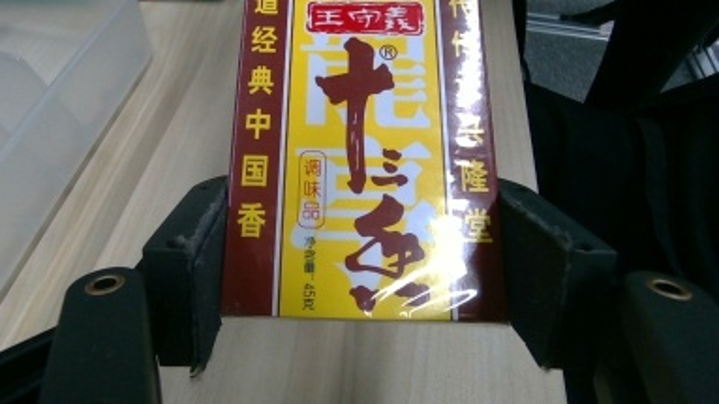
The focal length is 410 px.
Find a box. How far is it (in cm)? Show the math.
Location: (363, 239)
Endpoints: (235, 137), (490, 137)
Size in the image = 490 − 235 = 255 px
Real size ≈ 5.7 cm
Distance = focal length × real size ÷ size in the image = 410 × 5.7 ÷ 255 = 9.2 cm
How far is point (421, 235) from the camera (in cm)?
8.6
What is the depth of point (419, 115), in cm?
9.3
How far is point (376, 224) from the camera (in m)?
0.087
